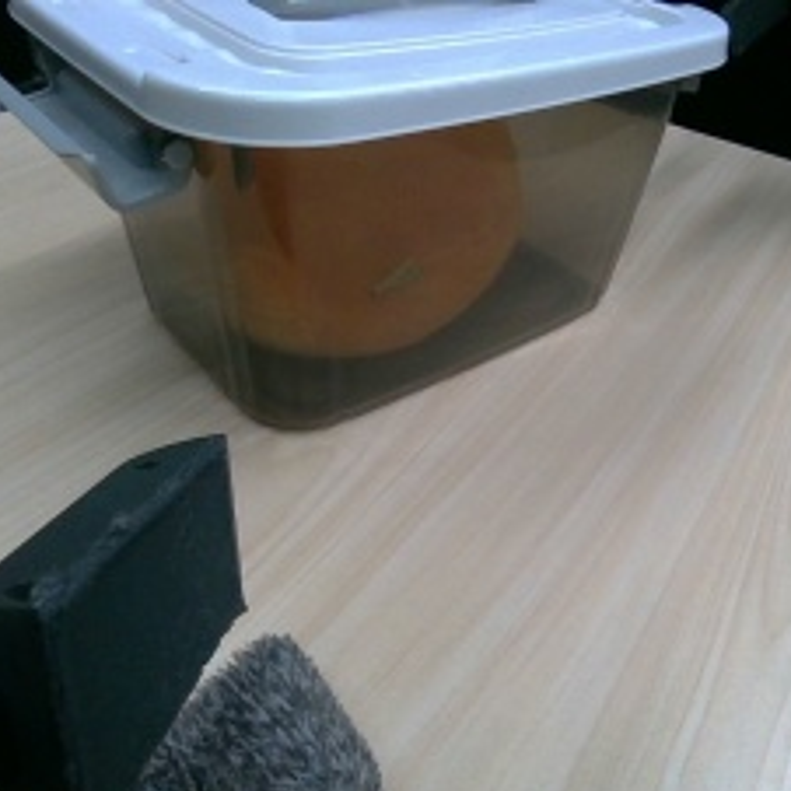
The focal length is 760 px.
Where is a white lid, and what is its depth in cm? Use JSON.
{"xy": [239, 75], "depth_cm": 19.9}
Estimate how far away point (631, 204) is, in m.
0.34
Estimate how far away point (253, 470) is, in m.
0.27
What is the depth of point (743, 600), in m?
0.26
